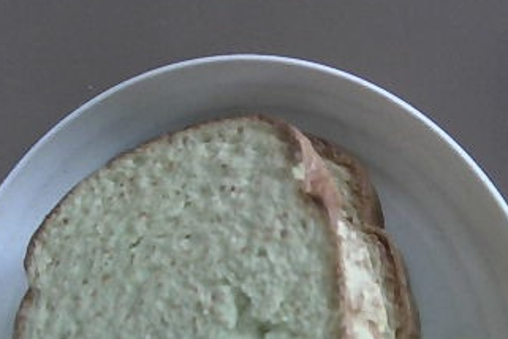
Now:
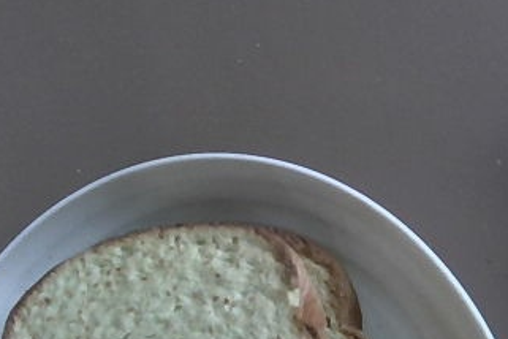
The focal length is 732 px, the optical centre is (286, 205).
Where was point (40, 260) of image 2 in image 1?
[55, 173]
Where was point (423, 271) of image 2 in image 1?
[446, 166]
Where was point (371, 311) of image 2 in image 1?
[393, 212]
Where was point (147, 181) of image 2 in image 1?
[162, 88]
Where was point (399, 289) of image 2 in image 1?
[421, 188]
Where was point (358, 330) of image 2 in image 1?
[380, 228]
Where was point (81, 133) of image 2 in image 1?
[91, 49]
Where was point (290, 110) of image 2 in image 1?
[305, 15]
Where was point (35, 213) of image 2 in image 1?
[47, 131]
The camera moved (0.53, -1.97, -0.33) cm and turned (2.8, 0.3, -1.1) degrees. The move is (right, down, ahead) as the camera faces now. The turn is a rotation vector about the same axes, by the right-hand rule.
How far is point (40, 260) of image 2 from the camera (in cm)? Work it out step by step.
Match in image 1: (55, 173)
Lens distortion: small
Without the rotation = (55, 173) rotated by (-2.8, -0.3, 1.1) degrees = (51, 204)
Parallax in y = 204 − 260 = -56 px
Pixels from centre = 204 − 205 = -1 px
Depth = (focal length × move down − pixels from centre × move ahead) / parallax = (732 × (-1.97) − (-1) × (-0.33)) / (-56) = (-1442.04 − 0.33) / (-56) = -1442.37 / (-56) = 25.8 cm
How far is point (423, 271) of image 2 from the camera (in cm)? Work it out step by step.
Match in image 1: (446, 166)
Lens distortion: small
Without the rotation = (446, 166) rotated by (-2.8, -0.3, 1.1) degrees = (442, 205)
Parallax in y = 205 − 271 = -66 px
Pixels from centre = 205 − 205 = 0 px
Depth = (focal length × move down − pixels from centre × move ahead) / parallax = (732 × (-1.97) − 0 × (-0.33)) / (-66) = (-1442.04 − 0) / (-66) = -1442.04 / (-66) = 21.8 cm
